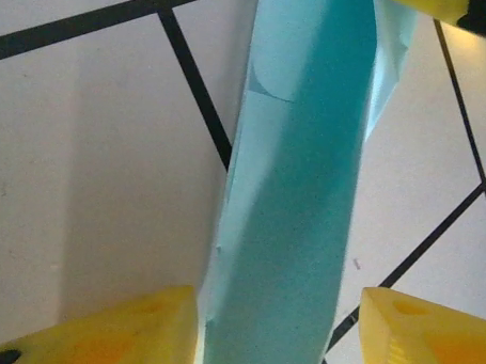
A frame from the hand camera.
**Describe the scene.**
A long strip of teal, paper-like material lies across a pale surface crossed by dark lines, like tiles. Yellow gripper fingers with orange patches show at the bottom left and right, and more yellow is visible in the top right corner.

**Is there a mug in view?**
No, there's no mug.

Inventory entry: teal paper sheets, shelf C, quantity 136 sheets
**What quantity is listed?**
The listed quantity is 136 sheets.

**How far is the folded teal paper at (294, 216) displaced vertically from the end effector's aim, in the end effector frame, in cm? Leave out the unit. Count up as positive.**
1.0

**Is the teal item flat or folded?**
The teal item is folded.

